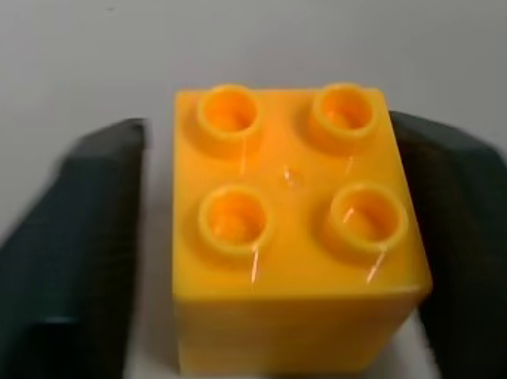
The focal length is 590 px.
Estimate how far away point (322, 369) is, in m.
0.09
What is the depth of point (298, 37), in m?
0.15
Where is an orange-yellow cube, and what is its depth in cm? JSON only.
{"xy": [294, 221], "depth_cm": 7.7}
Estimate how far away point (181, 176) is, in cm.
8.2
